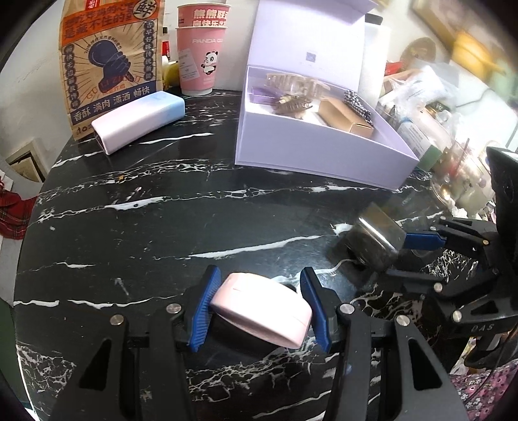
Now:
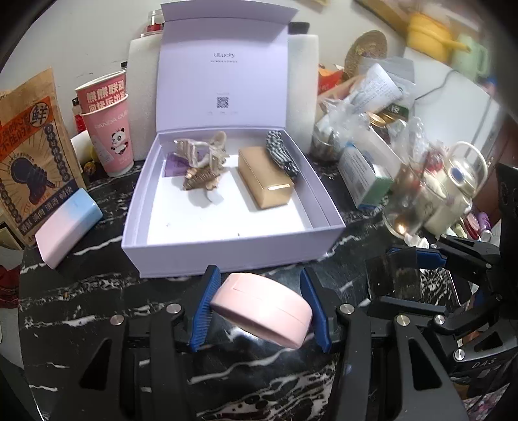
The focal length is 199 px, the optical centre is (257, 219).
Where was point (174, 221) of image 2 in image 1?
hidden
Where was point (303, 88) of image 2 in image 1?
[374, 66]
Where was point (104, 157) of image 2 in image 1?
[189, 72]
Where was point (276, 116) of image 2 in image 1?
[352, 81]
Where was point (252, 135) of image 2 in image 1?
[331, 91]
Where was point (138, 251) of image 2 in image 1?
[263, 120]
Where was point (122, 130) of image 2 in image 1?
[216, 53]
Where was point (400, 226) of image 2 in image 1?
[445, 192]
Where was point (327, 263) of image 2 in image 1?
[397, 197]
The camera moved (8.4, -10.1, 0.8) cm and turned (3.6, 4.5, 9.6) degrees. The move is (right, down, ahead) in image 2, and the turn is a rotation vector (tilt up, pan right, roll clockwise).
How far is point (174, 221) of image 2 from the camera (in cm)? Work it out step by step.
In image 1: hidden, so can't triangulate
Estimated depth ~ 23.8 cm
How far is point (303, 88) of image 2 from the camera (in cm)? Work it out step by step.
In image 1: (374, 66)
Lens distortion: too large to triangulate
Estimated depth ~ 29.5 cm
